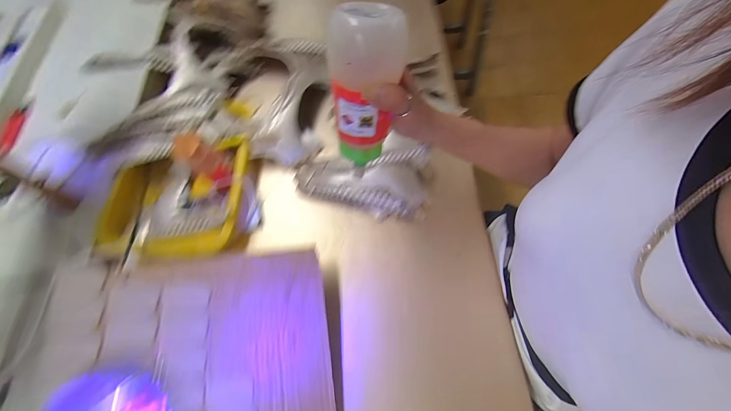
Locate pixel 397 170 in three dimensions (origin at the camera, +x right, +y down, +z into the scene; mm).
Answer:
(48, -52, 457)

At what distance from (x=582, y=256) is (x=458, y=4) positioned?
141.1 centimetres

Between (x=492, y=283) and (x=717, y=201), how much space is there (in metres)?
0.32

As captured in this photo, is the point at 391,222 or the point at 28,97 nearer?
the point at 391,222

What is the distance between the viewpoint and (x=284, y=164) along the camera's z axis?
50.1 cm

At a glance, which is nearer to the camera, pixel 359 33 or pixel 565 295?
pixel 359 33

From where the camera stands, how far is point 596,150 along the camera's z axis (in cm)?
23.5

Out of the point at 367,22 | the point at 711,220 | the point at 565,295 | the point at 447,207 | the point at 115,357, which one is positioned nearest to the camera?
the point at 711,220

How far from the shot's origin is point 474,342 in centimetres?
45.8

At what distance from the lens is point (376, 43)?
0.23 m

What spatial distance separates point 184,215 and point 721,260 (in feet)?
1.82

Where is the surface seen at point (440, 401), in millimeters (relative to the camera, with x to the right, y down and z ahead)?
(106, 277, 434)

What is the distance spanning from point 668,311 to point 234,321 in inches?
14.83

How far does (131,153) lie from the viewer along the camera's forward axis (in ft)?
1.54

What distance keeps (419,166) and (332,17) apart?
0.27m

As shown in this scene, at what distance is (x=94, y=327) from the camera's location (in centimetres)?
32.4

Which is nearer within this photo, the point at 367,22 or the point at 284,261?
the point at 367,22

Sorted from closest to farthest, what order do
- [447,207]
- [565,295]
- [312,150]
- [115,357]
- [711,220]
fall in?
[711,220] < [565,295] < [115,357] < [447,207] < [312,150]

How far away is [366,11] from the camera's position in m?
0.24

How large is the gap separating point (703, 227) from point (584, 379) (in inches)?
5.33

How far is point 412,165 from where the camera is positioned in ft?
1.49

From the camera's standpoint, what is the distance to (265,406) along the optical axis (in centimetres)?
33.9

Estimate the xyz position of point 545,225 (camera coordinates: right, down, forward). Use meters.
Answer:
(0.157, 0.017, 0.268)
